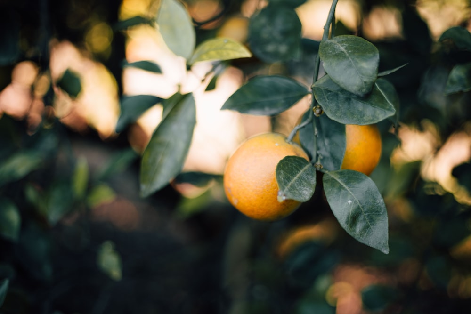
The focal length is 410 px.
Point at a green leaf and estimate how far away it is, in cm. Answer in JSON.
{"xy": [167, 147], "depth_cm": 36.3}
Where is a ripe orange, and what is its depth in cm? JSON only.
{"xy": [259, 177], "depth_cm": 31.8}
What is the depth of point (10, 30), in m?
0.490
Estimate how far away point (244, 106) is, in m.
0.336
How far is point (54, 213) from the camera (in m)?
0.484
